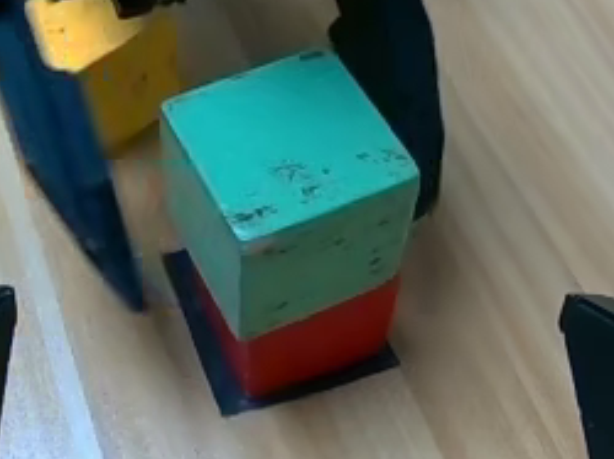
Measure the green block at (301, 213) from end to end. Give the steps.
True size ≈ 5.9 cm
Opposite edges: (249, 69), (336, 309)
Size in pixels = √((336 − 249)² + (309 − 69)²) = 255 px
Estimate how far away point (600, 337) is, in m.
0.119
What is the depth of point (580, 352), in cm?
12.4
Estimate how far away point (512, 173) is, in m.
0.284
